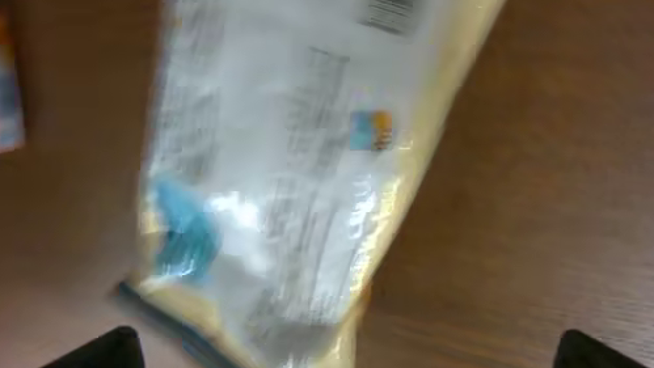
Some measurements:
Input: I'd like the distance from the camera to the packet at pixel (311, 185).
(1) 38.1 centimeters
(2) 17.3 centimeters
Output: 2
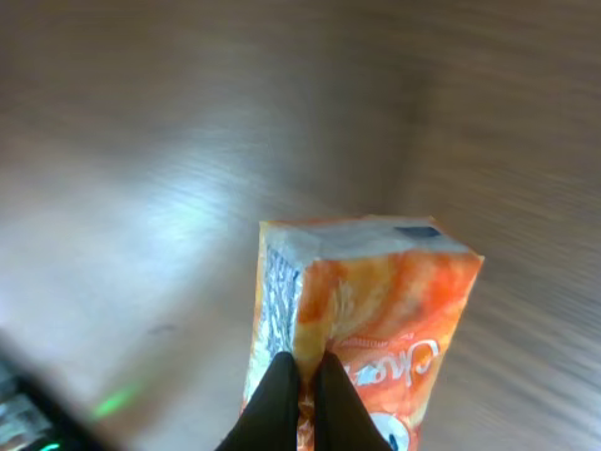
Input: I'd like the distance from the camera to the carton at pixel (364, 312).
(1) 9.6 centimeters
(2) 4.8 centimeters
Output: 1
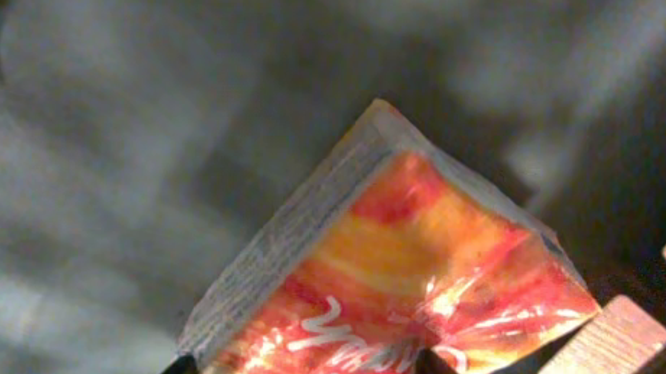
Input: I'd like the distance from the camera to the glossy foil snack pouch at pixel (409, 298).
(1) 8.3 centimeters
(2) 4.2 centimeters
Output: 1
